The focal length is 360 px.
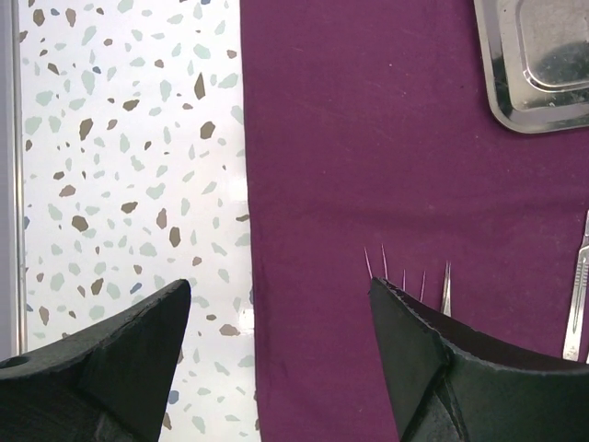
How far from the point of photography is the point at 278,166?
1.129ft

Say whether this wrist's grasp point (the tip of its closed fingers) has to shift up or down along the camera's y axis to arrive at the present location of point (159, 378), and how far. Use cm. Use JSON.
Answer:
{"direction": "down", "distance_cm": 2.4}

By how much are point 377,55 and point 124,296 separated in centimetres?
34.8

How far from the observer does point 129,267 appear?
14.67 inches

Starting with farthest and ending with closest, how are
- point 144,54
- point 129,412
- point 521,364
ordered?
1. point 144,54
2. point 129,412
3. point 521,364

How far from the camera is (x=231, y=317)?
35.3cm

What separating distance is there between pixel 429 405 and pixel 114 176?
38.0cm

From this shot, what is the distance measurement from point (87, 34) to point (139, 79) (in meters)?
0.082

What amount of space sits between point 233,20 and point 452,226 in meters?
0.289

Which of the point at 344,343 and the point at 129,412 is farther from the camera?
the point at 344,343

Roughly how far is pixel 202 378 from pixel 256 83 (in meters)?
0.298

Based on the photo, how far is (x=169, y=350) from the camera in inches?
4.79

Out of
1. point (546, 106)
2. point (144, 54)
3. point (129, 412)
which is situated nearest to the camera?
point (129, 412)

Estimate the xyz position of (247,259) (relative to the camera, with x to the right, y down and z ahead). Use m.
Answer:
(-0.052, 0.034, 0.350)

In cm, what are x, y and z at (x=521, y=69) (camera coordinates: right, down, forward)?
(19.1, -13.3, 30.6)

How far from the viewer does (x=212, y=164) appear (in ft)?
1.170

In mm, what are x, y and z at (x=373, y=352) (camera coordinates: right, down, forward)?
(66, 117, 327)

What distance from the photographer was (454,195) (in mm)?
316

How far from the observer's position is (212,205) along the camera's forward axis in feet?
1.170

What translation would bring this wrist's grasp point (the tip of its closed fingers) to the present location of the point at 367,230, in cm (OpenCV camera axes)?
(7.0, -1.8, 18.1)

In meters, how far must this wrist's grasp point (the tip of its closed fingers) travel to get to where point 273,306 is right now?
0.204

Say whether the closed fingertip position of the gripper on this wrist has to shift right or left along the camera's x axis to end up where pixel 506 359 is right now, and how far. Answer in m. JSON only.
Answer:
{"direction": "right", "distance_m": 0.047}

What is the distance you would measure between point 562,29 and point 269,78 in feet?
0.845

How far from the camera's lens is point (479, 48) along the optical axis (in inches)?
12.31

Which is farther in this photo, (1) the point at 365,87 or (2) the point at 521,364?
(1) the point at 365,87

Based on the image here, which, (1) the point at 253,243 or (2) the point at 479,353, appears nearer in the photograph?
(2) the point at 479,353

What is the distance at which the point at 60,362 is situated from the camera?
70 mm
